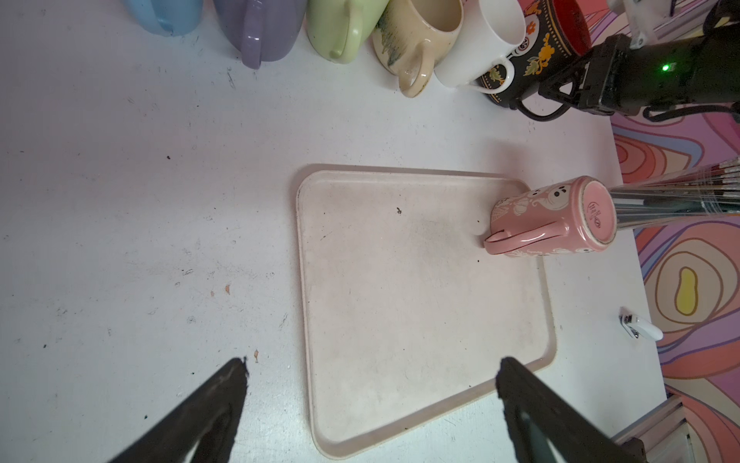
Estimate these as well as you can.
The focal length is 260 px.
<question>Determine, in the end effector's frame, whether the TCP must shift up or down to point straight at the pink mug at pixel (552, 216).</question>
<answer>Move the gripper down.</answer>
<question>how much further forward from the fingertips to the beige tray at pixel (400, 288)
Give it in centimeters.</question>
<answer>Still 18.4cm.</answer>
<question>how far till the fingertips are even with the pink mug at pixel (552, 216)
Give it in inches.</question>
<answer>8.6in ahead.</answer>
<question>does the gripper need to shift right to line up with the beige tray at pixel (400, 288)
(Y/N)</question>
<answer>Y</answer>
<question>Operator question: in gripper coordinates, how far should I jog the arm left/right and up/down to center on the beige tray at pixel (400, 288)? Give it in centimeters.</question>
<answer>Move 3.7cm to the right and 11.3cm down.</answer>
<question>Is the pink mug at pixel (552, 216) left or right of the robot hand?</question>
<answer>The answer is right.</answer>
